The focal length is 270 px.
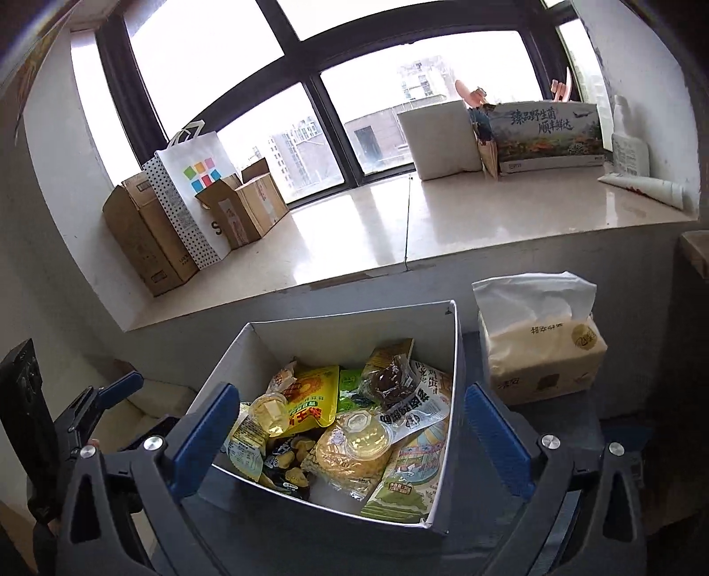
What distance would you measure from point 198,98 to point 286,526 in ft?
4.097

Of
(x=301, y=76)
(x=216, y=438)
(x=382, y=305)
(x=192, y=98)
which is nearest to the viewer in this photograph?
(x=216, y=438)

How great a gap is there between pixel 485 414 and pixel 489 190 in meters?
0.471

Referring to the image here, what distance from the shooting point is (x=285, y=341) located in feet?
1.237

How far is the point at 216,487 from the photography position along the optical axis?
0.301 m

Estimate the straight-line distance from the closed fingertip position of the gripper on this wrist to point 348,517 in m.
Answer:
0.104

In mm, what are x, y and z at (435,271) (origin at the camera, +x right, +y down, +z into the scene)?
(108, -44, 327)

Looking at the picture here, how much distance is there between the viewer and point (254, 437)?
26.7 centimetres

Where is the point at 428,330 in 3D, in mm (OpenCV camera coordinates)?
(86, 26, 285)

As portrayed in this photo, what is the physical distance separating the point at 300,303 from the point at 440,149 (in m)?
0.475

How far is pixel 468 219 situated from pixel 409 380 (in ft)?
0.842

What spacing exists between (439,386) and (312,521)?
20.8 cm

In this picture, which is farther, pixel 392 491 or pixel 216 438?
pixel 392 491

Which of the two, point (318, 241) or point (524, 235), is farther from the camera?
point (318, 241)

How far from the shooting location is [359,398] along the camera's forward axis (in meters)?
0.298

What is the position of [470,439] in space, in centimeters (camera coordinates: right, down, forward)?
(13.2, 14.4, 24.9)

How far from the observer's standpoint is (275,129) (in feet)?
2.477

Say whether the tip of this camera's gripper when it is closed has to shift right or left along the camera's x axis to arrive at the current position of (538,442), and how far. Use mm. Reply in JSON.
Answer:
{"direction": "right", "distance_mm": 59}

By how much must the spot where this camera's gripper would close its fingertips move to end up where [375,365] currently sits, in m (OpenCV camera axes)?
(0.027, 0.028, 0.165)

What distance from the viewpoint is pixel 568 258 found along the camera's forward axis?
0.854 ft

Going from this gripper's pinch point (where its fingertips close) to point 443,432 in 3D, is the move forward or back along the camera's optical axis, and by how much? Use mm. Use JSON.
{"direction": "forward", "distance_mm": 83}

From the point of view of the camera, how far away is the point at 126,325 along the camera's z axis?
2.288ft

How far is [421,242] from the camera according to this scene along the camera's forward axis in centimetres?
35.7

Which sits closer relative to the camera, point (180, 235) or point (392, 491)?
point (392, 491)

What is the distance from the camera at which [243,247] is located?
2.426 ft

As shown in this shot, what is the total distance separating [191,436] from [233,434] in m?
0.228

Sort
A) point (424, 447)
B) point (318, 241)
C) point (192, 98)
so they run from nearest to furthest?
1. point (424, 447)
2. point (318, 241)
3. point (192, 98)
